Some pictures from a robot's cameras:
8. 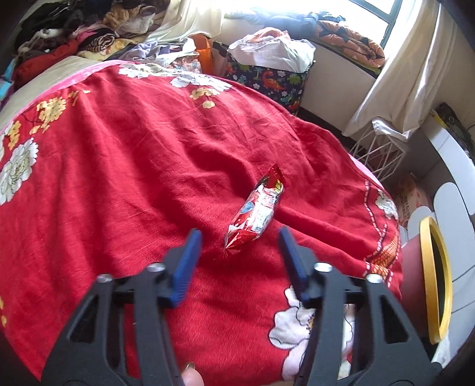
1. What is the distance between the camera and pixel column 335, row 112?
46.0in
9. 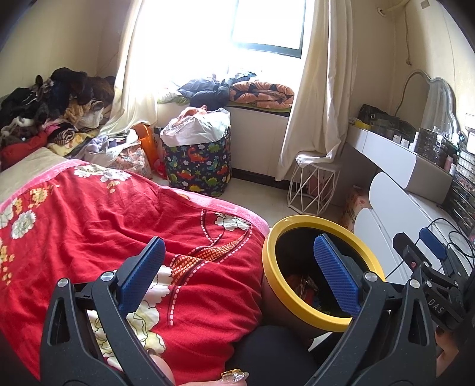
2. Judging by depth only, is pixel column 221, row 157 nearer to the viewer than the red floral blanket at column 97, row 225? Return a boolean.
false
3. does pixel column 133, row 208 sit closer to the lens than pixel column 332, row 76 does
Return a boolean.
true
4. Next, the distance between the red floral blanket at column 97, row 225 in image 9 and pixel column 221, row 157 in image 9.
41.2in
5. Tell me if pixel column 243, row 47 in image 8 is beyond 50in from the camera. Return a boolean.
false
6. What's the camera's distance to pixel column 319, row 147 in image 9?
48.7in
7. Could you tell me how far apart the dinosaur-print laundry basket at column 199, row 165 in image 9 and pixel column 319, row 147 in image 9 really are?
34.6in
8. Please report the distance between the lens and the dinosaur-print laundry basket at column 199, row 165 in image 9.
48.0in
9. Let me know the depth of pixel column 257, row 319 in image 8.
4.0in
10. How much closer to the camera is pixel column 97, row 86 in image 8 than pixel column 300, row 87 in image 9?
32.9in
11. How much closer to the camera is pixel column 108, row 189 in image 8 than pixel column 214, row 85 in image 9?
50.0in
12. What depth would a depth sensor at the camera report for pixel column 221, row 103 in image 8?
8.9in
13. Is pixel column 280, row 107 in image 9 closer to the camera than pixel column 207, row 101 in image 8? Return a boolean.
false
